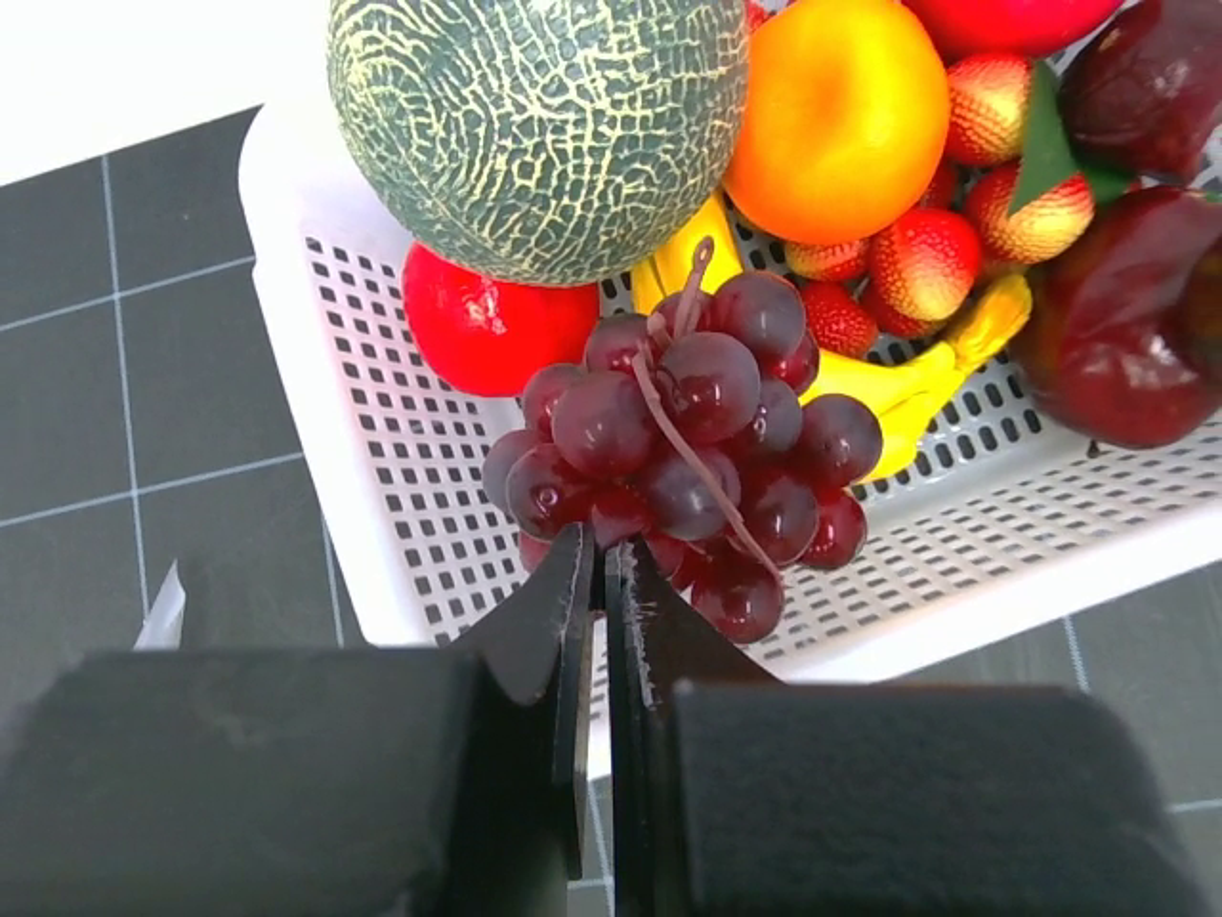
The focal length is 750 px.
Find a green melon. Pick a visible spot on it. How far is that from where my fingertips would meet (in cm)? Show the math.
Where the fingertips would meet: at (599, 548), depth ≈ 14.9 cm
Green melon: at (541, 138), depth ≈ 17.7 cm
Forward = object depth − fingertip depth = 17.7 − 14.9 = 2.8 cm
Right of the fingertips ≈ -1.4 cm
Down from the fingertips ≈ -9.4 cm
Straight-line distance = √(forward² + right² + down²) = √(2.8² + (-1.4)² + (-9.4)²) = 9.9 cm
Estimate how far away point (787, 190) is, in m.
0.24
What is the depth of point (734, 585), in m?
0.15
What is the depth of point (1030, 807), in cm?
3.0
